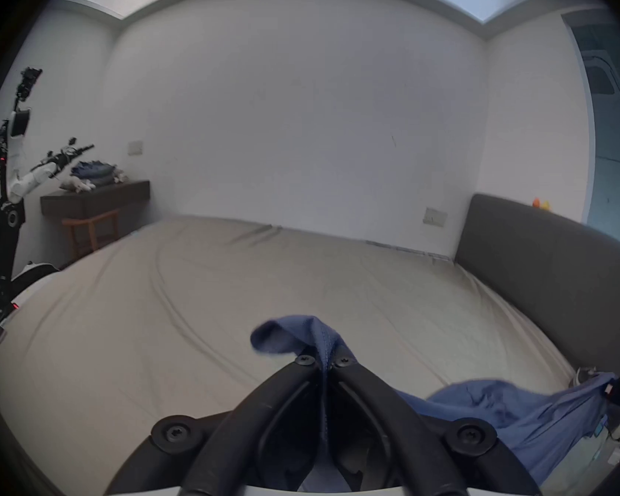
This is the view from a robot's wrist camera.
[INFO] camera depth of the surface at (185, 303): 20 inches
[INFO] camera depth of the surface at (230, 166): 46 inches
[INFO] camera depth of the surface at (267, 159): 45 inches
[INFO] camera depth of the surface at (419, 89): 37 inches
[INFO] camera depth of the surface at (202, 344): 16 inches
